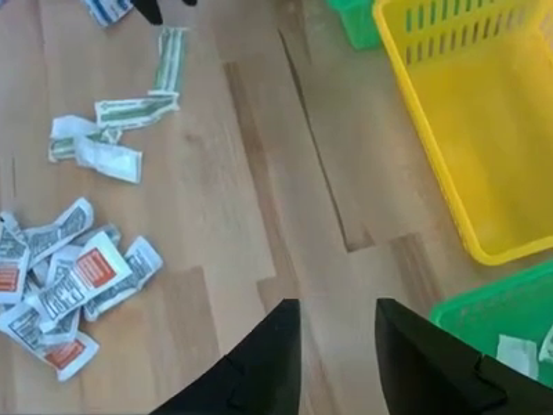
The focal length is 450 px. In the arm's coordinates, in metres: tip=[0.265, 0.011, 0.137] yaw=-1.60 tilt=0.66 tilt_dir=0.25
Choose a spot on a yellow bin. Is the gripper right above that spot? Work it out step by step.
Yellow bin: pixel (542, 109)
Where the gripper would land: (380, 350)
Gap right in the picture ≈ 0.100 m
Gap up in the picture ≈ 0.138 m
Picture right, in the arm's axes = (cos(yaw), sin(yaw)) = (cos(-1.60), sin(-1.60)) = (-0.029, -1.000)
Picture up, in the arm's axes = (-sin(yaw), cos(yaw)) = (1.000, -0.029)
Move = gap right · picture right + gap up · picture up = 0.100 · (-0.029, -1.000) + 0.138 · (1.000, -0.029) = (0.135, -0.104) m
Goal = tip + move = (0.265, 0.011) + (0.135, -0.104) = (0.400, -0.093) m
Distance to move = √(0.135² + (-0.104)²) = 0.170 m
Lined up (within 0.02 m)? 0.170 ≥ 0.02, so no
